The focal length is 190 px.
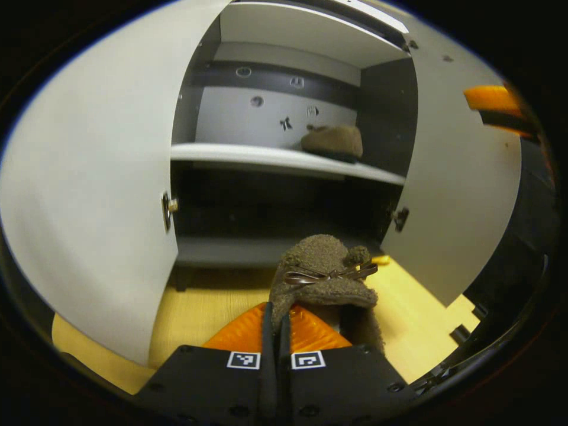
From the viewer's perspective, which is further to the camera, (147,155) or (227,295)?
(227,295)

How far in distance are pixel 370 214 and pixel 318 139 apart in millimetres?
271

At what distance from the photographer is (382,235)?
1.437 feet

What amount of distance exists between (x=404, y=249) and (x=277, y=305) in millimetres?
362

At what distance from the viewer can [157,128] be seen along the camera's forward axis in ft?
0.550

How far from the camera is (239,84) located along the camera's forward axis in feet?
1.325

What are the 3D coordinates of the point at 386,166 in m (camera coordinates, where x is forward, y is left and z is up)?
(0.425, -0.264, 0.135)

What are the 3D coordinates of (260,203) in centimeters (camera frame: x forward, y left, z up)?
(60.1, 7.6, 3.5)

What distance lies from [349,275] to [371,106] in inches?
22.30

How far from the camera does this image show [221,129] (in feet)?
1.489

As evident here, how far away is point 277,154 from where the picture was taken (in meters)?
0.289

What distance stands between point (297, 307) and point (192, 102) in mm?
476

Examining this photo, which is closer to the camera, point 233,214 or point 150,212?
point 150,212

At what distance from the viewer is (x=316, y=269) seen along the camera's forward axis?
0.479ft

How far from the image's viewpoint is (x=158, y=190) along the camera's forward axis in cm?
20.9

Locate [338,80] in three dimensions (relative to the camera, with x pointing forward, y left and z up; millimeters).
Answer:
(443, -180, 479)

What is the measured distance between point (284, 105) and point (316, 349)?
1.888ft

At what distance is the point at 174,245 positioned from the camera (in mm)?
286

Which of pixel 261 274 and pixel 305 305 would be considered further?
pixel 261 274

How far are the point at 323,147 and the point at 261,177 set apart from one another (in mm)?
253

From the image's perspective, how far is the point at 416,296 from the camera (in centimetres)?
41.4

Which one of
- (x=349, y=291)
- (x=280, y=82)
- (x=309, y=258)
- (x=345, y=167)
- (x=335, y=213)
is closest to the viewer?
(x=349, y=291)

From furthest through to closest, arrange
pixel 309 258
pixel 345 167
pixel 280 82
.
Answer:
pixel 280 82 → pixel 345 167 → pixel 309 258
